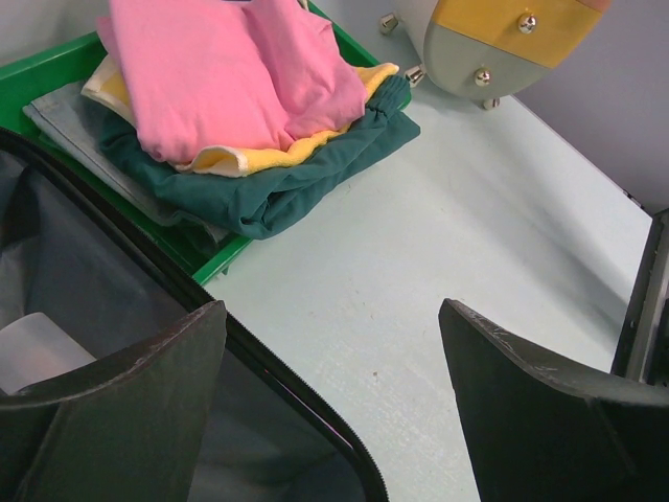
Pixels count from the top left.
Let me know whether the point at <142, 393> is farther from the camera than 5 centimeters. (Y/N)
Y.

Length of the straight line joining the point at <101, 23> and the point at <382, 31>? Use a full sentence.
The vector from the point at <101, 23> to the point at <382, 31> has a length of 40.4 centimeters.

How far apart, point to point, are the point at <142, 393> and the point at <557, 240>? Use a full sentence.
The point at <142, 393> and the point at <557, 240> sit about 59.6 centimeters from each other.

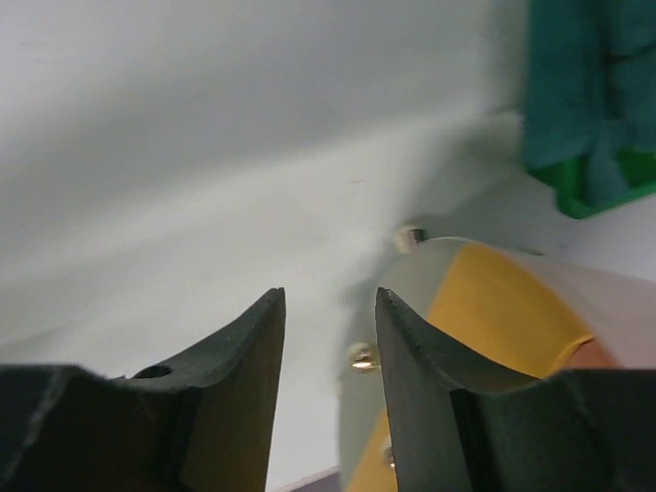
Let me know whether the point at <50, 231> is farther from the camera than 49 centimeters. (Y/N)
N.

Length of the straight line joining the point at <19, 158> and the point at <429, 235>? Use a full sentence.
The vector from the point at <19, 158> to the point at <429, 235> has a length of 27.7 centimeters.

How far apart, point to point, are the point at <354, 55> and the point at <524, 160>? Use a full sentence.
The point at <354, 55> and the point at <524, 160> sit about 12.1 centimeters from each other.

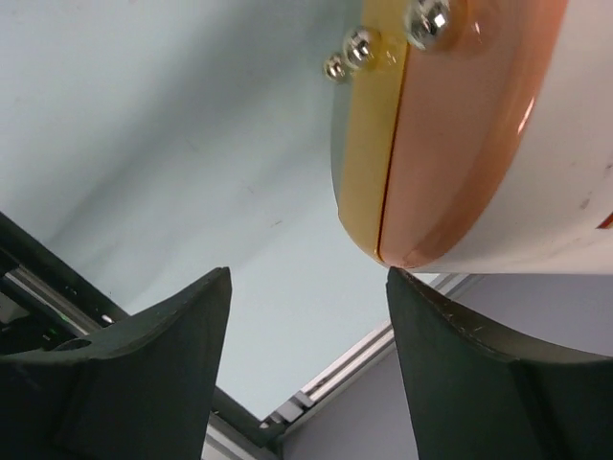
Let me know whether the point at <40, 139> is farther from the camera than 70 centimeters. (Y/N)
N.

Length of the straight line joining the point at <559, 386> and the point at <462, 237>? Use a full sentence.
The vector from the point at <559, 386> to the point at <462, 237> has a length of 10.6 centimeters.

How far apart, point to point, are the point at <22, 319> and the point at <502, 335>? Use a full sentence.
The point at <22, 319> and the point at <502, 335> sit about 41.4 centimeters from each other.

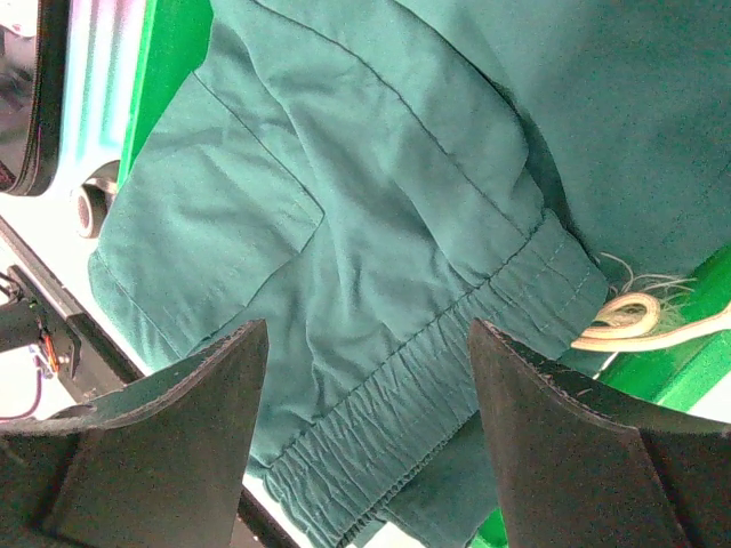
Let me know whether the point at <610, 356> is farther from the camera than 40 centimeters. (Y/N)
N.

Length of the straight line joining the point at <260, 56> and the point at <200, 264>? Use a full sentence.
The vector from the point at <260, 56> to the point at <200, 264> has a length of 11.9 centimeters.

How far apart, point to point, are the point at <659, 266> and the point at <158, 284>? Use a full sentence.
The point at <659, 266> and the point at <158, 284> sit about 26.0 centimeters from each other.

